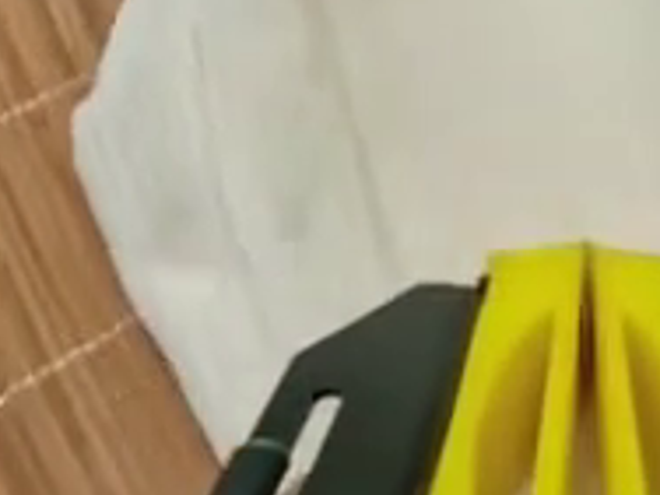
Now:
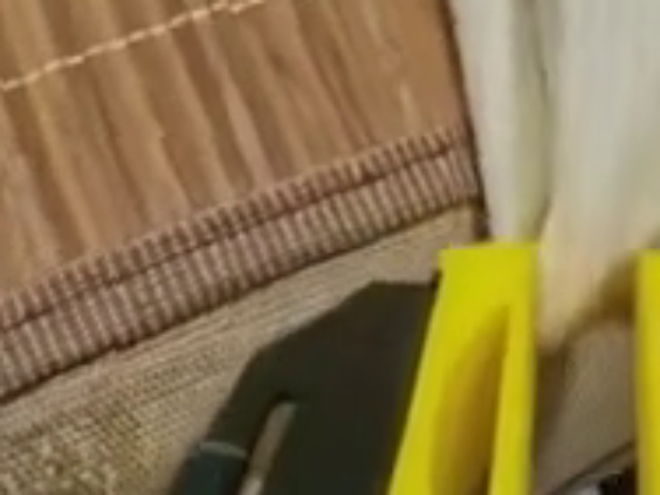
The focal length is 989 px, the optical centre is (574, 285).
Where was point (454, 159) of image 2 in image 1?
out of view
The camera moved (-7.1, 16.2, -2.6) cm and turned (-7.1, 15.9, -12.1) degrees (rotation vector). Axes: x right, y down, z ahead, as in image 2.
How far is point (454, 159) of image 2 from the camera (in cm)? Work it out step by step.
In image 1: out of view, so can't triangulate
Depth by eye ≈ 19.6 cm
